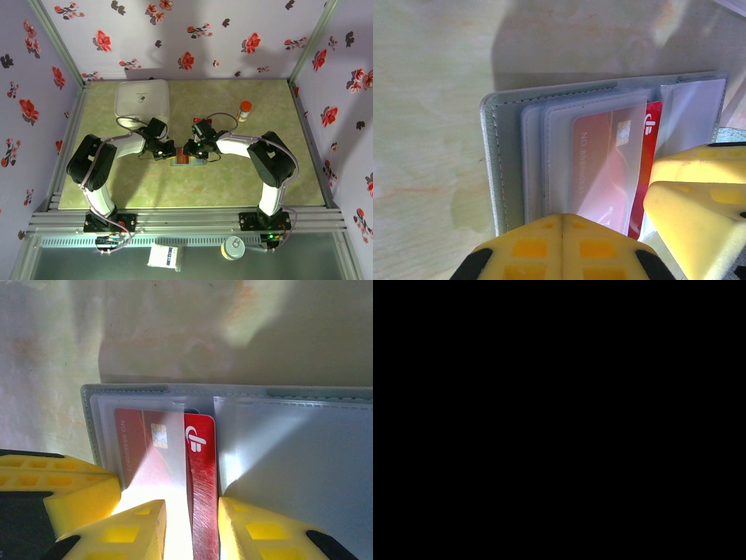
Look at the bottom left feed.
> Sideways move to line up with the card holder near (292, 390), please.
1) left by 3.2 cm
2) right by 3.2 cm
2)
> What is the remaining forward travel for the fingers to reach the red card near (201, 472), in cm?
0.6 cm
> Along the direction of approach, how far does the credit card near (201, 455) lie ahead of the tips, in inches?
0.3 in
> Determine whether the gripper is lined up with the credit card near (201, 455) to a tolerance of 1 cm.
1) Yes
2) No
2)
